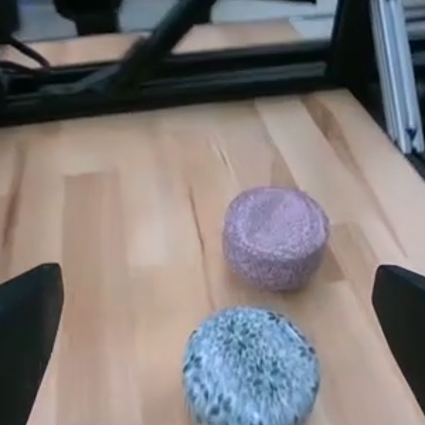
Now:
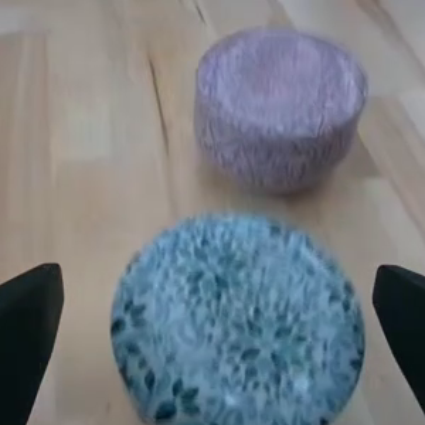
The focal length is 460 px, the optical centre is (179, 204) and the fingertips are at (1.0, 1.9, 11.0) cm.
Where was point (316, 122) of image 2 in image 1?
[297, 250]
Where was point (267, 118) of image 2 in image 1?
[267, 246]
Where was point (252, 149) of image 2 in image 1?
[259, 265]
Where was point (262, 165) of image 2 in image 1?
[265, 274]
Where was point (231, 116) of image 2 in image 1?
[246, 246]
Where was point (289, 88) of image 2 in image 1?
[281, 227]
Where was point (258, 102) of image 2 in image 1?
[262, 237]
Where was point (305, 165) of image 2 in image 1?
[292, 275]
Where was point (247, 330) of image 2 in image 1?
[256, 370]
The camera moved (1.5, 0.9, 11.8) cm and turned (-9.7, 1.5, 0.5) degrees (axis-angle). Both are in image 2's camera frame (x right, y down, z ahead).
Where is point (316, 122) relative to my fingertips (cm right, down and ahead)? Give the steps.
Match in image 1: (297, 250)
Lens distortion: small
Without the rotation = (297, 250) rotated by (9.7, -1.5, -0.5) degrees = (284, 171)
Disparity in y = 171 - 122 = 49 px
Pixels from centre = 171 - 204 = -33 px
Depth = (focal length * move down - pixels from centre * move ahead) / disparity = (460 * 0.9 - (-33) * 11.8) / 49 = (414 - (-389.4)) / 49 = 803.4 / 49 = 16.4 cm
Right of the camera = (x - centre x) * depth / focal length = (316 - 179) * 16.4 / 460 = 4.9 cm
Down from the camera = (y - centre y) * depth / focal length = (122 - 204) * 16.4 / 460 = -2.9 cm
From the fingertips = (right, down, depth) - fingertips = (4.9, -2.9, 16.4) - (1.0, 1.9, 11.0) = (3.9, -4.8, 5.4) cm
If I closed now, would that point be between the fingertips? no
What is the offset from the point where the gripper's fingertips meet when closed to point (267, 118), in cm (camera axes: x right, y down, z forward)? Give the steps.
Match in image 1: (267, 246)
Lens distortion: small
Without the rotation = (267, 246) rotated by (9.7, -1.5, -0.5) degrees = (254, 167)
Disparity in y = 167 - 118 = 49 px
Pixels from centre = 167 - 204 = -37 px
Depth = (focal length * move down - pixels from centre * move ahead) / disparity = (460 * 0.9 - (-37) * 11.8) / 49 = (414 - (-436.6)) / 49 = 850.6 / 49 = 17.4 cm
Right of the camera = (x - centre x) * depth / focal length = (267 - 179) * 17.4 / 460 = 3.3 cm
Down from the camera = (y - centre y) * depth / focal length = (118 - 204) * 17.4 / 460 = -3.3 cm
From the fingertips = (right, down, depth) - fingertips = (3.3, -3.3, 17.4) - (1.0, 1.9, 11.0) = (2.3, -5.2, 6.4) cm
If I closed now, would that point be between the fingertips? no
